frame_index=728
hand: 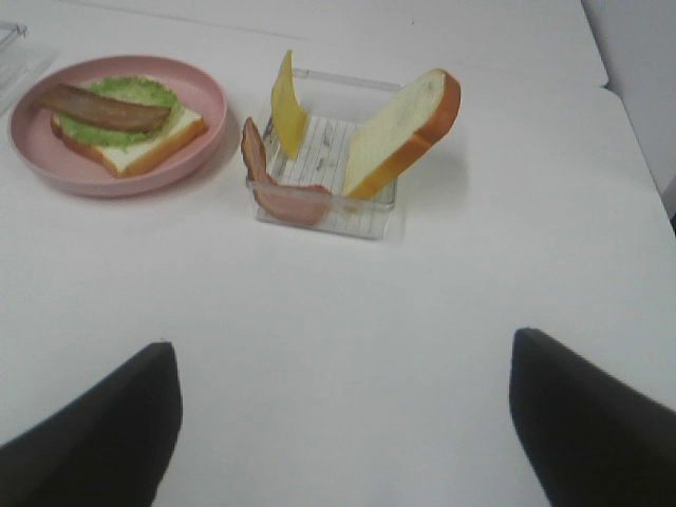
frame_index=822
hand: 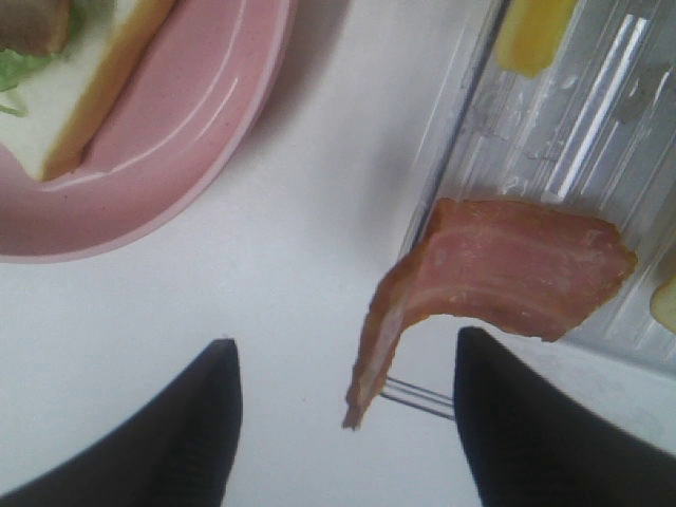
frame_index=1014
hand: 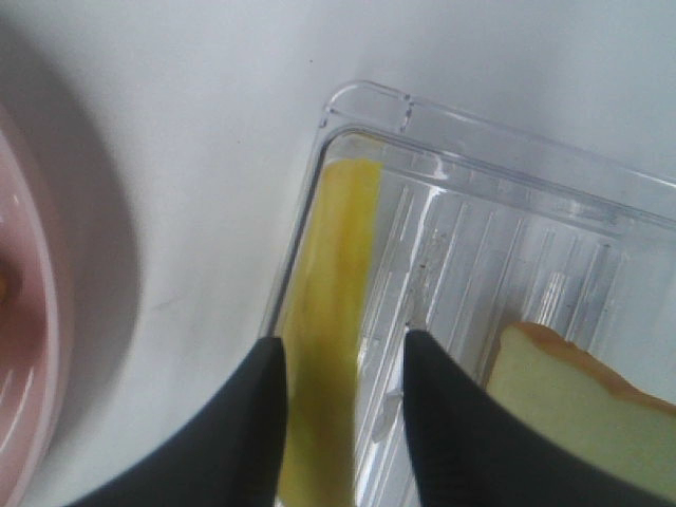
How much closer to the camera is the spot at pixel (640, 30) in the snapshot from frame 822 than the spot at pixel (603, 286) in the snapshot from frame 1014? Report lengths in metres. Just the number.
0.046
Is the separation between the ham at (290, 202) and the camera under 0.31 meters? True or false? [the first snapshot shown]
False
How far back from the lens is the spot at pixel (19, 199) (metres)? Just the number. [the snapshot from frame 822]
0.190
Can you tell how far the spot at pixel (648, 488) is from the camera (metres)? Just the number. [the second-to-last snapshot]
0.062
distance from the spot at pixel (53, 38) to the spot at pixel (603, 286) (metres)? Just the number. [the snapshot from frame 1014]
0.205
